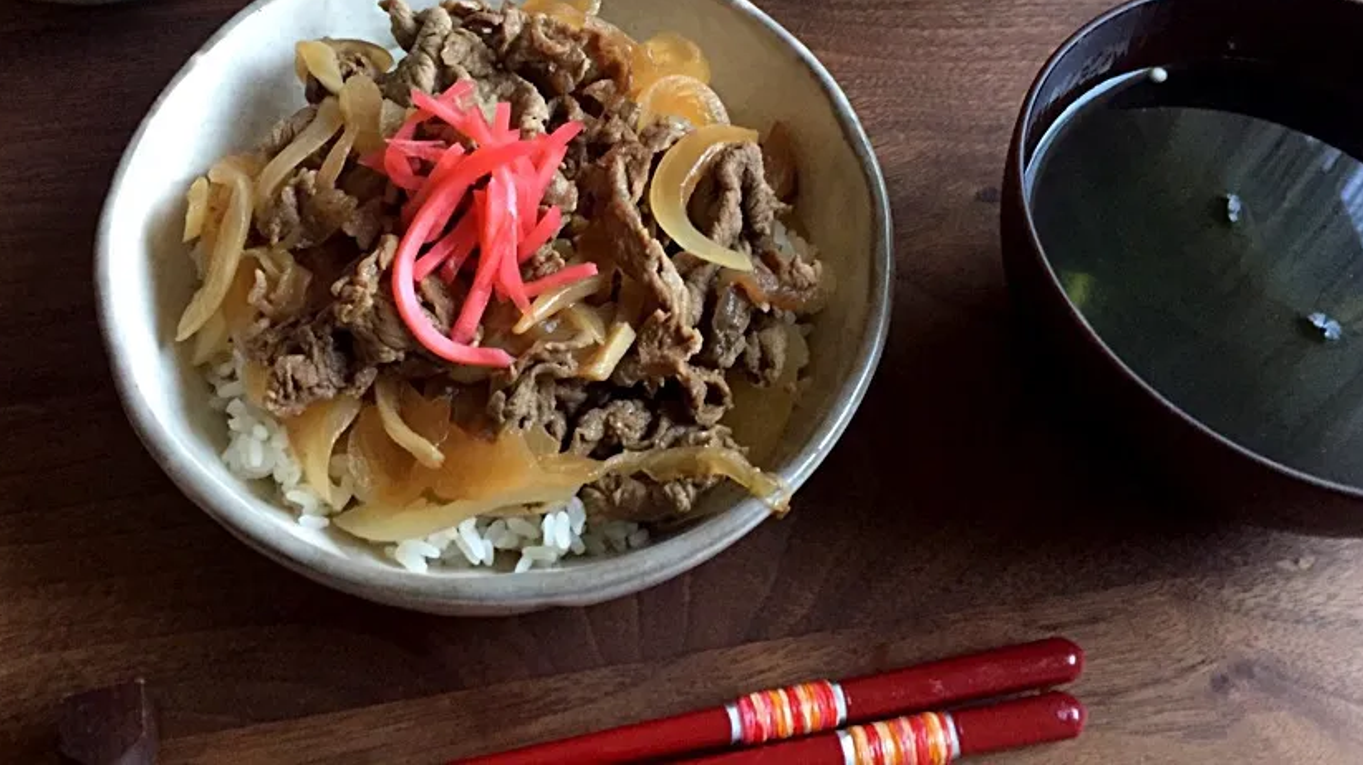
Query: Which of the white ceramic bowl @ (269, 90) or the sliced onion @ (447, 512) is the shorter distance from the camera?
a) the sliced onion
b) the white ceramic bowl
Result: a
